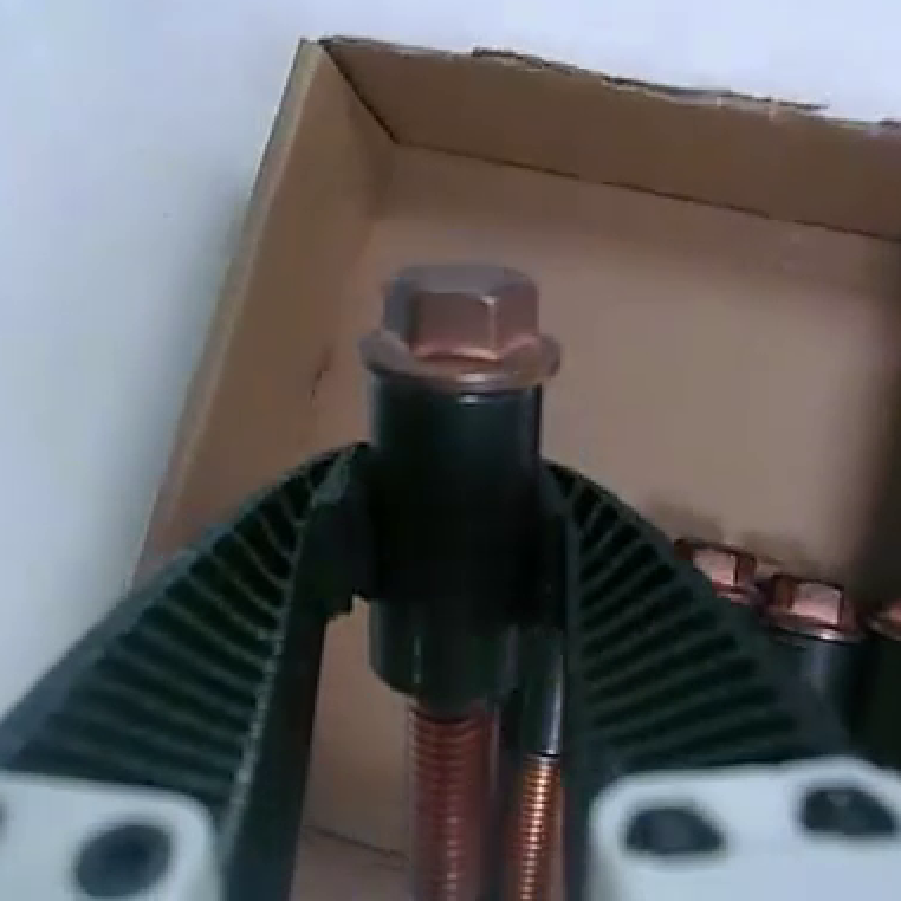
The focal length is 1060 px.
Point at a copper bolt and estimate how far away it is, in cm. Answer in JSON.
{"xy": [457, 332], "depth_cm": 11.7}
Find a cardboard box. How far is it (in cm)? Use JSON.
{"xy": [873, 351], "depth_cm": 22.2}
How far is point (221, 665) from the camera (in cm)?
9.6
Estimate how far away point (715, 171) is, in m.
0.211
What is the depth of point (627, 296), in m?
0.233
